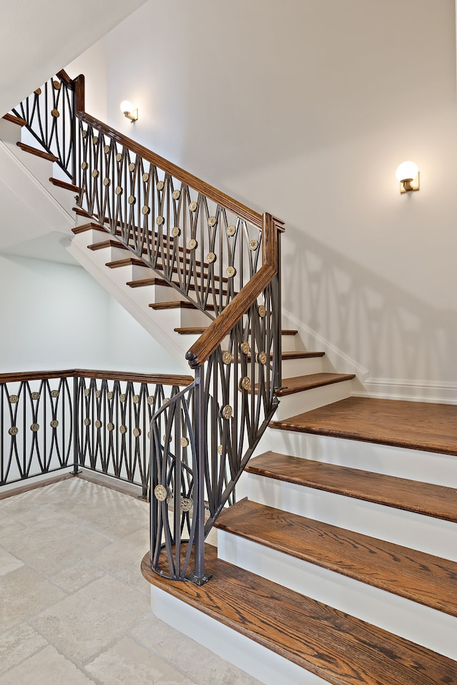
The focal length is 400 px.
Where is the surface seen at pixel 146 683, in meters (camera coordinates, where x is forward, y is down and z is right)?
(1.36, 1.17, -0.28)

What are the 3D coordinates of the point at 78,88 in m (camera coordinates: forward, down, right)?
(3.55, -2.27, -1.33)

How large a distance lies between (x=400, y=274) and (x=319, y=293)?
2.24 ft

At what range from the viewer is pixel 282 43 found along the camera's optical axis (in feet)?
11.8

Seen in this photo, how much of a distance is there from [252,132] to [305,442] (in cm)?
309

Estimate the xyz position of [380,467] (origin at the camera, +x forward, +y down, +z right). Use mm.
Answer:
(1891, 591, 723)

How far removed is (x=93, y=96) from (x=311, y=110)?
324 cm

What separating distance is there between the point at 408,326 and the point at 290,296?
1.05m

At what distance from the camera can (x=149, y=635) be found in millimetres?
1595

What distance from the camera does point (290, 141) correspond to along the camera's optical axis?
362 cm

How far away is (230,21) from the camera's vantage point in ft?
12.8

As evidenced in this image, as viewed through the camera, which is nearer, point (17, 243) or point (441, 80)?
point (441, 80)

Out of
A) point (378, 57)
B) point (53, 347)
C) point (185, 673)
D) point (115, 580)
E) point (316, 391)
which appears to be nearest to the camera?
point (185, 673)

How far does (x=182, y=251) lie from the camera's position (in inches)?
152

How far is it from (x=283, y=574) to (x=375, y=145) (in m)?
3.12

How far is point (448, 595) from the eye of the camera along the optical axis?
4.16 feet

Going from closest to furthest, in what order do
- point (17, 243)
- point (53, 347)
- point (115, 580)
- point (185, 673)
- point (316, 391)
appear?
point (185, 673) < point (115, 580) < point (316, 391) < point (17, 243) < point (53, 347)

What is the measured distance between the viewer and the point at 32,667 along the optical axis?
1441 mm

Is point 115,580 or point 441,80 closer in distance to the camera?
point 115,580

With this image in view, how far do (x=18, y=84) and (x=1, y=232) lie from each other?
170 cm

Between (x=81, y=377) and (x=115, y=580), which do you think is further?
(x=81, y=377)

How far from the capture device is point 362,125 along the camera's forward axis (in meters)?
3.25

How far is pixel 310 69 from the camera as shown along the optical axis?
11.4 ft
